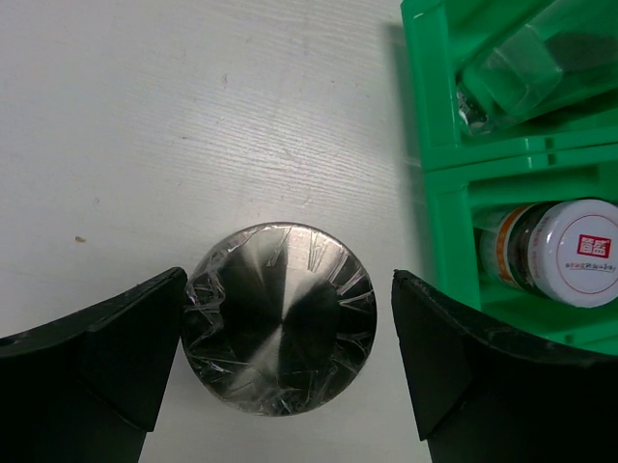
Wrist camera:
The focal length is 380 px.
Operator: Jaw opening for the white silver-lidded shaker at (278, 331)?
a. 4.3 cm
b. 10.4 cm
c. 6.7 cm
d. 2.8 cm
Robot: c.
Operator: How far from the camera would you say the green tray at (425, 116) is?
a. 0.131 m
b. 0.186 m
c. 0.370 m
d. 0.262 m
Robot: d.
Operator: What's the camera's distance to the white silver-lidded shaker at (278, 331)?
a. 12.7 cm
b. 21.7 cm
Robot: a.
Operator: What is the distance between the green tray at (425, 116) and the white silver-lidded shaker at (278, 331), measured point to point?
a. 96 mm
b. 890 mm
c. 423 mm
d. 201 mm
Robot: d.
